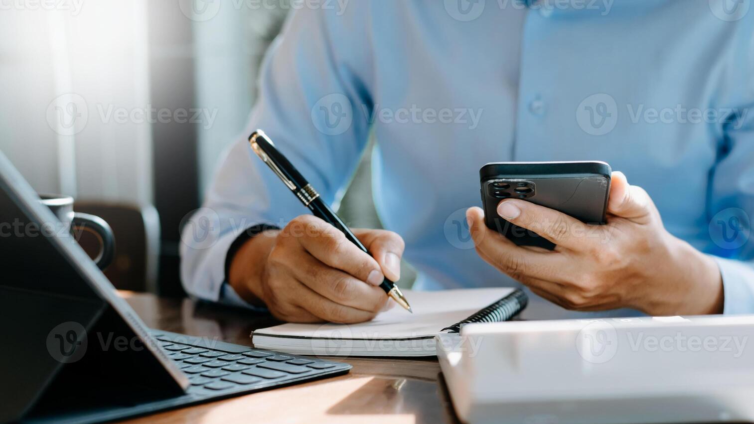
In this image, which is closer: the spot at pixel (275, 197) or the spiral notebook?
A) the spiral notebook
B) the spot at pixel (275, 197)
A) the spiral notebook
Can you tell me which is farther away, the black ballpoint pen or the spot at pixel (629, 412)?
A) the spot at pixel (629, 412)
B) the black ballpoint pen
B) the black ballpoint pen
Give me the range from the camera to the spot at pixel (407, 156).
A) 67.4 inches
B) 31.1 inches
C) 99.2 inches
D) 45.8 inches
B) 31.1 inches
i need the depth for the spot at pixel (583, 74)
A) 64.0 inches
B) 19.7 inches
C) 43.2 inches
D) 29.1 inches
D) 29.1 inches
Please determine how far apart the black ballpoint pen at (312, 199) and the spiral notebook at (396, 325) are.
A) 4.3 inches
B) 24.5 inches
C) 7.7 inches
D) 13.7 inches
A) 4.3 inches
